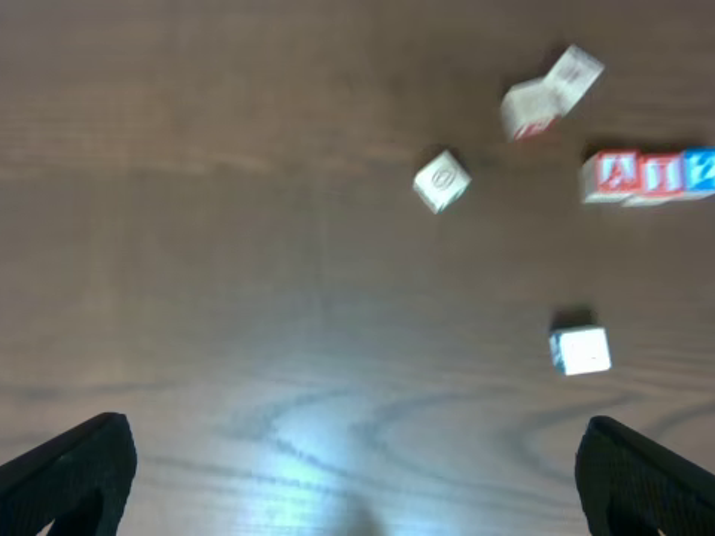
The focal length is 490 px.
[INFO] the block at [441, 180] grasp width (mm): 37
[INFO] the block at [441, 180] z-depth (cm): 36.7
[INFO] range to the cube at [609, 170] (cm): 35.3
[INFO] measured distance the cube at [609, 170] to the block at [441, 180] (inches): 4.8
